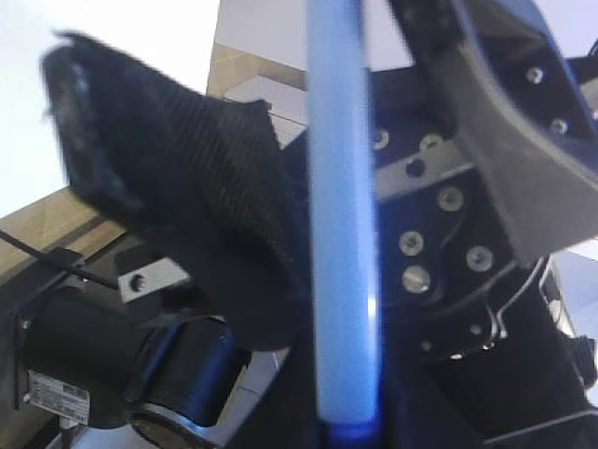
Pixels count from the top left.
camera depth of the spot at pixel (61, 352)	46.7 cm
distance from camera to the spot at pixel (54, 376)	47.7 cm
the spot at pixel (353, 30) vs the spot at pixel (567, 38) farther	the spot at pixel (567, 38)
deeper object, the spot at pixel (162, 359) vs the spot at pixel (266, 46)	the spot at pixel (266, 46)
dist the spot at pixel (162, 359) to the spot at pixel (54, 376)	8.0 cm
